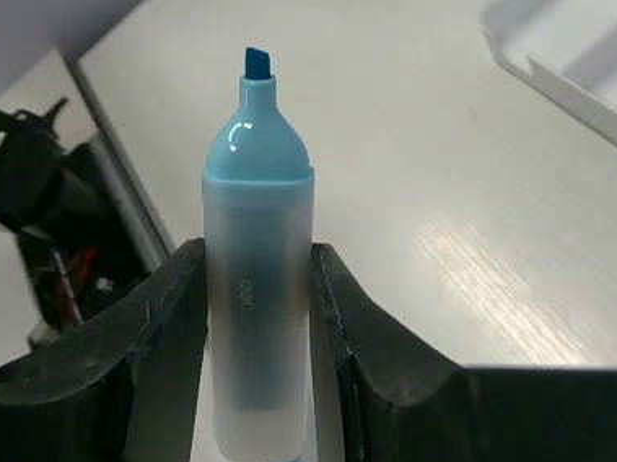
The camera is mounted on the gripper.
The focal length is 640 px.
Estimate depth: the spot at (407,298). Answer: About 0.412 m.
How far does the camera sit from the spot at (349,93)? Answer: About 0.510 m.
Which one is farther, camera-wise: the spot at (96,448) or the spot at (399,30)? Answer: The spot at (399,30).
